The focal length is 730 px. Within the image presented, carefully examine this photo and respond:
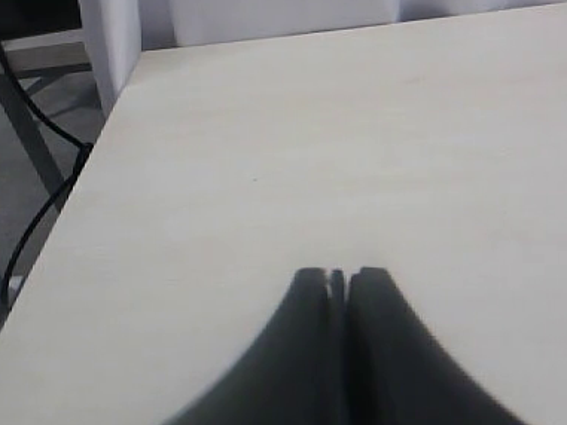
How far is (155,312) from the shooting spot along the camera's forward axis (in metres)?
0.412

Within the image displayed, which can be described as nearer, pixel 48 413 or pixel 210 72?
pixel 48 413

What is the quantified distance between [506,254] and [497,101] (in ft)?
0.542

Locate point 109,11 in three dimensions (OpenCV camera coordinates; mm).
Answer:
(-147, -171, 630)

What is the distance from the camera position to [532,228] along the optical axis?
1.307 feet

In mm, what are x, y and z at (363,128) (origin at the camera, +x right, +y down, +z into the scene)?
(57, -60, 518)

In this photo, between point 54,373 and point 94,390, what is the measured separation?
29 millimetres

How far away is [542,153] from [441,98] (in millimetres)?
105

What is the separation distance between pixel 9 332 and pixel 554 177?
323 millimetres

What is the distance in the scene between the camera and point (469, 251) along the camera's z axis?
39.5 cm

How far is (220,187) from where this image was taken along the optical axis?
49.7 cm

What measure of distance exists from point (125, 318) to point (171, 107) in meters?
0.236

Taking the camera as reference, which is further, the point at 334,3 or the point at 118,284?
the point at 334,3

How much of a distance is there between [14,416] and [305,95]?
311 mm

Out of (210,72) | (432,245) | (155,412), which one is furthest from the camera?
(210,72)

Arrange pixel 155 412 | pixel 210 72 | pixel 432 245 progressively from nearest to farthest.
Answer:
pixel 155 412, pixel 432 245, pixel 210 72

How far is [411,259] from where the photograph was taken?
0.402 metres

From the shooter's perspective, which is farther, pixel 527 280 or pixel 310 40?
pixel 310 40

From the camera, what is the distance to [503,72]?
54.3 cm

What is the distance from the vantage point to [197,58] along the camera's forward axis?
2.180 feet

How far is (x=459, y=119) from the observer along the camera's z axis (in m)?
0.504

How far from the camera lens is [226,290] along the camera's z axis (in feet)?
1.359

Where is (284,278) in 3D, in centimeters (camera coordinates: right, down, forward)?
(0.1, 3.7, 41.1)
